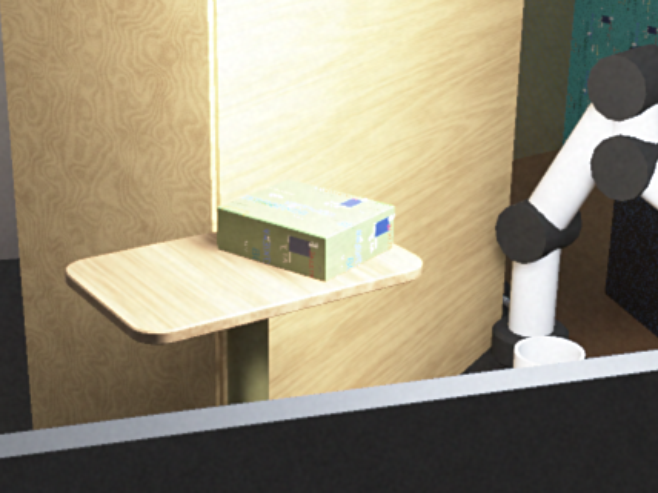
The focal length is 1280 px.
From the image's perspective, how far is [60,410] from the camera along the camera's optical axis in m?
1.02

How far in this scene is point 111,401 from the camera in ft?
3.23

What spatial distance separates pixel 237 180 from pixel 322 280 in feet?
0.58

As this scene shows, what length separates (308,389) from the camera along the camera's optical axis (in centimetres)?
103.7

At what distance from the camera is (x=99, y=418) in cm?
99.8

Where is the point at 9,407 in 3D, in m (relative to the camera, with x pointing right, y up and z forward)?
(-0.305, -0.155, 1.242)

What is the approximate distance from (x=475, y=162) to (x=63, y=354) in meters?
0.46

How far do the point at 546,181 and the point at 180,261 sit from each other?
1.919 ft

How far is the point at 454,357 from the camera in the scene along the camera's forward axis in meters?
1.29

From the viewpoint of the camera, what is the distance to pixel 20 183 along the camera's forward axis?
0.96 metres

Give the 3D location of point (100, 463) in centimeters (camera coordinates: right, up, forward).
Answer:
(-10.0, -9.5, 56.6)

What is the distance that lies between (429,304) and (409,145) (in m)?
0.18

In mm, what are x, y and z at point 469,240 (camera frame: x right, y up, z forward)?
(140, 6, 1266)

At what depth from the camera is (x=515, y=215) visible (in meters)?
1.27

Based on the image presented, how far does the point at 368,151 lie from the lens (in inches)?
41.04

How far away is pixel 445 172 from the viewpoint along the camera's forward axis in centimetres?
118.2
